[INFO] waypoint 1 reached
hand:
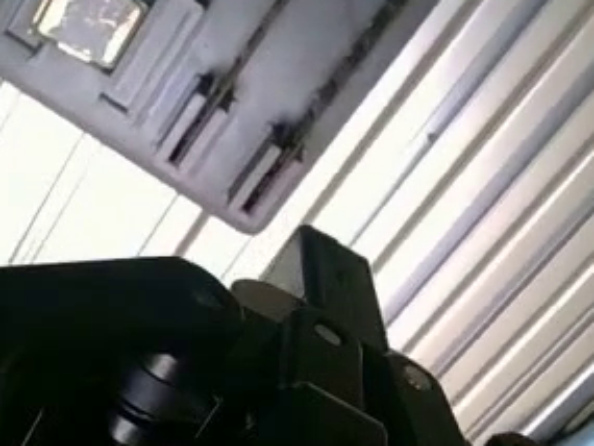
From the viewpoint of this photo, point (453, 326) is 39.7 centimeters away.
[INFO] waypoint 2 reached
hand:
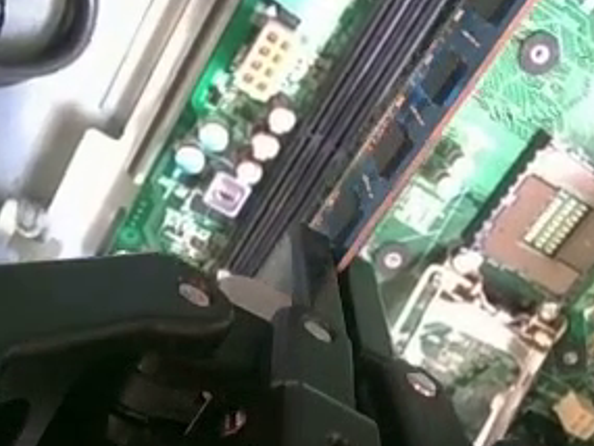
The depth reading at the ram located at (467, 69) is 15.5 centimeters.
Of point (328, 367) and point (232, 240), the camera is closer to point (328, 367).
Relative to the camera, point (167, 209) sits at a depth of 25.4 centimeters.
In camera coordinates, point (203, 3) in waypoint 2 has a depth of 24.0 centimeters.
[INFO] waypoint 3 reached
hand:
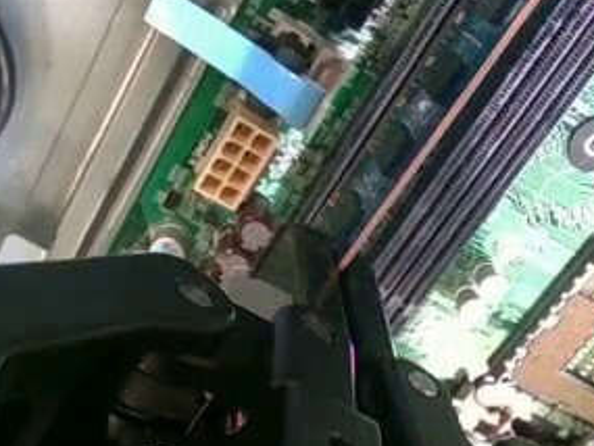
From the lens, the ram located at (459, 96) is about 16.8 centimeters away.
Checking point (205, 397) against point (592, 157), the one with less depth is point (205, 397).
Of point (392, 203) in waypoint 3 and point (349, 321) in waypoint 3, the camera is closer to point (349, 321) in waypoint 3.
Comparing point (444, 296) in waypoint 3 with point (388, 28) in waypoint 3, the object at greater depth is point (444, 296) in waypoint 3.
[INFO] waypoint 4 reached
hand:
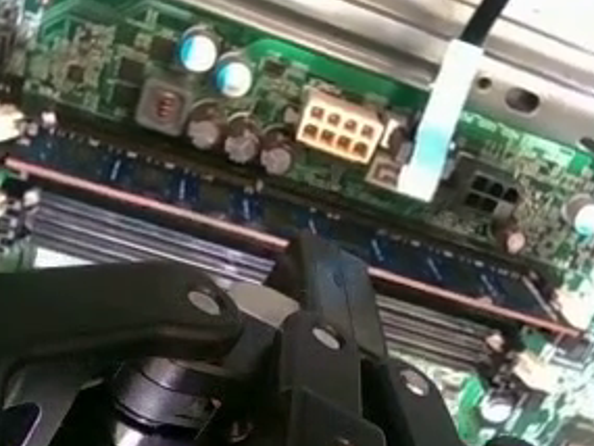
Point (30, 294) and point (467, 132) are 14.0 centimeters apart.
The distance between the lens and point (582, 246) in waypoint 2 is 26.3 centimeters.
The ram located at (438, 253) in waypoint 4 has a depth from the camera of 20.9 centimeters.
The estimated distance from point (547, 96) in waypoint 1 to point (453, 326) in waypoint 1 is 11.5 centimeters.
